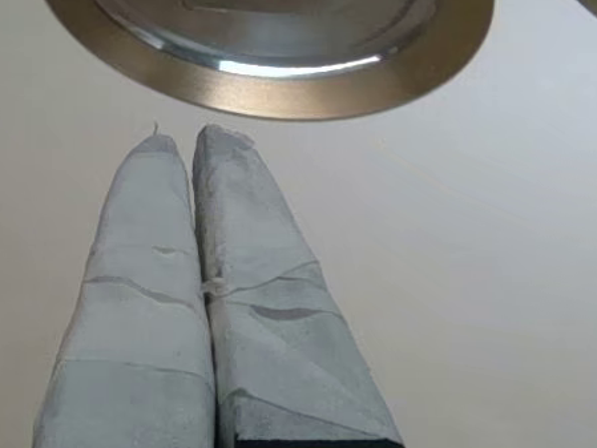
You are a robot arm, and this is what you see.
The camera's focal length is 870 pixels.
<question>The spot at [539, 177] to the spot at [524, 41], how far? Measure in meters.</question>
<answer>Around 0.110 meters</answer>
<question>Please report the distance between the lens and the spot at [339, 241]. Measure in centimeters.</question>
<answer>Around 45.5 centimeters</answer>
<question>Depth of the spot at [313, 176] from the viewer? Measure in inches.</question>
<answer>Around 18.8 inches</answer>
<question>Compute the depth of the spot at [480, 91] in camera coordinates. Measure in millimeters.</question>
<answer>Around 544 millimeters</answer>
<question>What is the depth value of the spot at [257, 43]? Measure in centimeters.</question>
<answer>Around 51.8 centimeters</answer>
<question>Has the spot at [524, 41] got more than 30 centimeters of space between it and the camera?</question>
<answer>Yes</answer>
